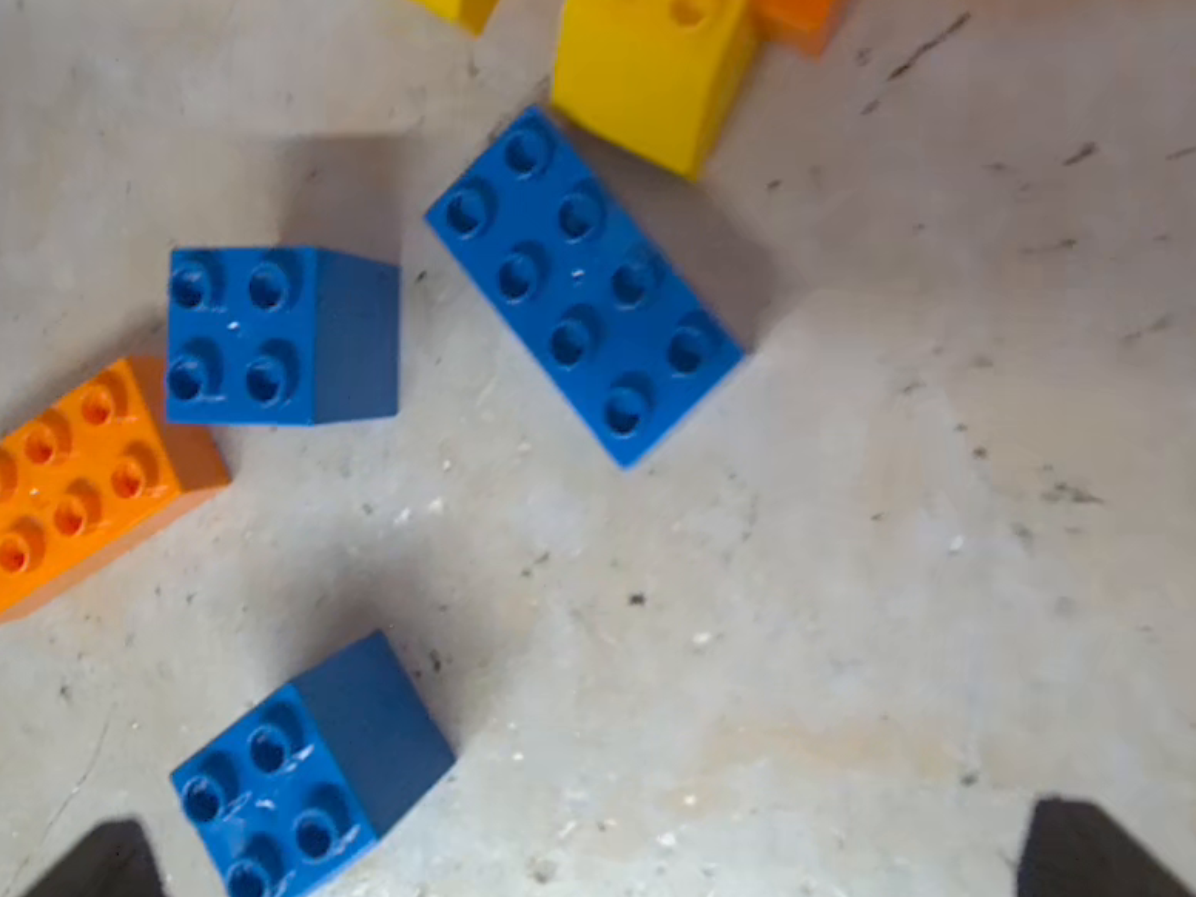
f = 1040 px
Prompt: How long is the long blue brick at (547,244) at its longest point?
a: 3.0cm
b: 0.7cm
c: 6.3cm
d: 1.5cm
Response: c

Prompt: Can you tell whether the long blue brick at (547,244) is broader than 8cm?
a: Yes
b: No
Response: b

